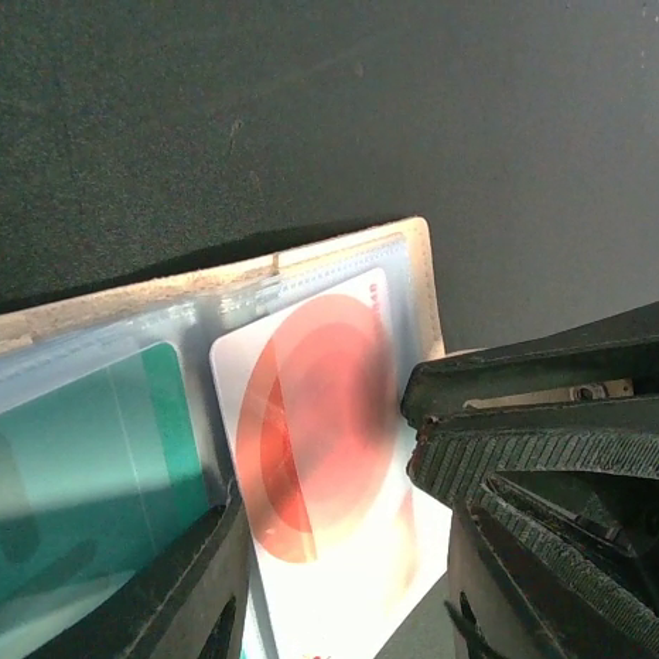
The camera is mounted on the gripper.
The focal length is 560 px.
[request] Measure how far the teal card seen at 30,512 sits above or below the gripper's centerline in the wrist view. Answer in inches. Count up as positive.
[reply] +0.8
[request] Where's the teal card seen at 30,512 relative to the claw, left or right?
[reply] left
